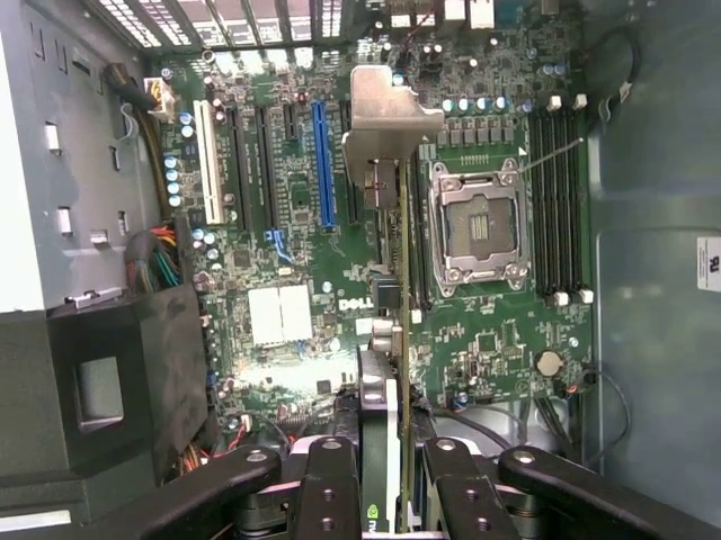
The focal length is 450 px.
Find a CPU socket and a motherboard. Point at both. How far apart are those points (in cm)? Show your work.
CPU socket: at (479, 224), depth ≈ 34.2 cm
Motherboard: at (286, 255), depth ≈ 33.4 cm
Difference across the image ≈ 14.9 cm
Depth difference = 34.2 − 33.4 = 0.8 cm
Straight-line distance = √(difference across the image² + depth difference²) = √(14.9² + 0.8²) = 14.9 cm
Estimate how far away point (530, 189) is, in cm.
34.4
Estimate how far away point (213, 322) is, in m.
0.335
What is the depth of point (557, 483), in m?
0.089
